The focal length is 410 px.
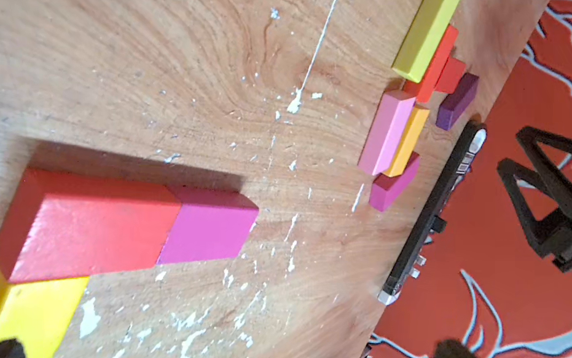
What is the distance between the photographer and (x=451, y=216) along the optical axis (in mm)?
779

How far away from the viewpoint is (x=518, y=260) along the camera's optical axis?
73.5 centimetres

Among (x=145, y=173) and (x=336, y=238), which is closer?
(x=145, y=173)

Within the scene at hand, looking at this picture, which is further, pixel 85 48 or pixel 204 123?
pixel 204 123

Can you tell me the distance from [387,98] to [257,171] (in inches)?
5.29

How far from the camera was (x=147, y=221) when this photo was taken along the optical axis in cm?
15.3

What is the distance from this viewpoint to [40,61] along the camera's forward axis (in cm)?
10.6

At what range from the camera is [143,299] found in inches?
7.91

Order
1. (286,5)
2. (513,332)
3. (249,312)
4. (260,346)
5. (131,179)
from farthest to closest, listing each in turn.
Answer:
(513,332)
(260,346)
(249,312)
(286,5)
(131,179)

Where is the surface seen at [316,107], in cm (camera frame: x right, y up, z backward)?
(1.7, 4.1, -24.7)

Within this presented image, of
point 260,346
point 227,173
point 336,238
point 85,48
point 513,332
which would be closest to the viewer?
point 85,48

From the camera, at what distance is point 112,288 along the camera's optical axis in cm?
17.9

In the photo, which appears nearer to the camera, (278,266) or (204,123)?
(204,123)

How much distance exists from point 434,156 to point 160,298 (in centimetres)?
40.9

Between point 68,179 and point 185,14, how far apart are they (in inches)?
2.61

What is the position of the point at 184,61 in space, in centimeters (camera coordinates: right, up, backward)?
(-3.9, 4.2, -14.9)

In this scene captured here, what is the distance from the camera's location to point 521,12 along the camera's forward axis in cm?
54.6

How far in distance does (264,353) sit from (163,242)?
9.38 inches

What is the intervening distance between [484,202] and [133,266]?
71.2cm

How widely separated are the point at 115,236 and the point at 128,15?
0.072 m

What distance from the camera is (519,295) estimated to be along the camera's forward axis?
28.94 inches

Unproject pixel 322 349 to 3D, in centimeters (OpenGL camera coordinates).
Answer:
(3.8, -18.6, -53.0)

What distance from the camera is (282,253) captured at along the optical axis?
30.7 centimetres
